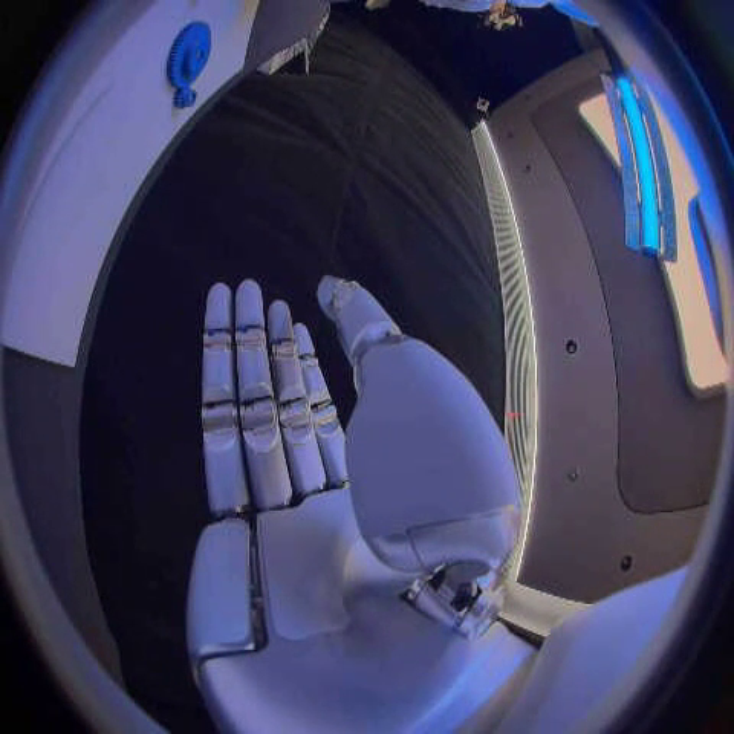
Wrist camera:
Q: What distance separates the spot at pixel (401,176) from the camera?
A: About 87.0 cm
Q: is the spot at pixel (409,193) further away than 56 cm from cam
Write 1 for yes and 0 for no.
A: 1
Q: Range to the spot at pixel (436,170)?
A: About 106.5 cm
